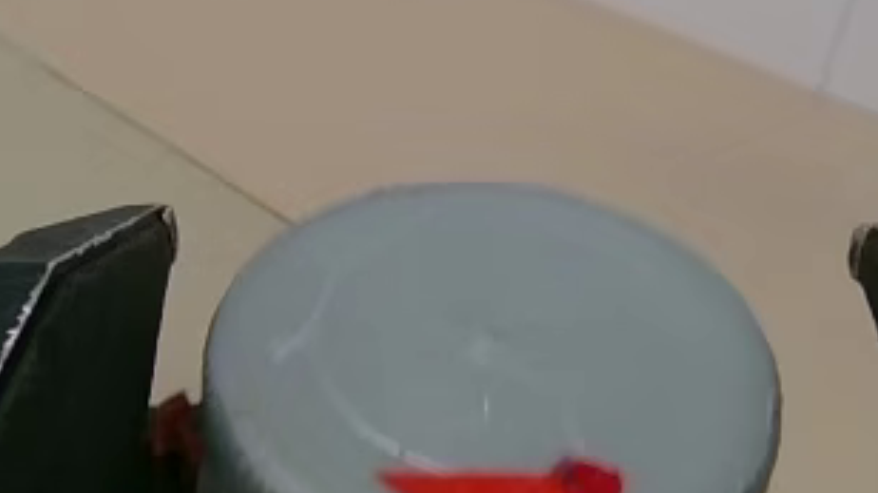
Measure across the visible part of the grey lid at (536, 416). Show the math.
True span ≈ 4.2 cm
Edges: (205, 408), (775, 422)
Apparent span = √((775 − 205)² + (422 − 408)²) = 570 px
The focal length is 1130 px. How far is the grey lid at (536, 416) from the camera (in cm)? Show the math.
Distance from the camera = focal length × true span / apparent span = 1130 × 4.2 / 570 = 8.3 cm
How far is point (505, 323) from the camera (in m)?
0.083
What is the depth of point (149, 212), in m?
0.086
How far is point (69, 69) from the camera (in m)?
0.549
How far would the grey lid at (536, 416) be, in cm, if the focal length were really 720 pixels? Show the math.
Distance from the camera = focal length × true span / apparent span = 720 × 4.2 / 570 = 5.3 cm
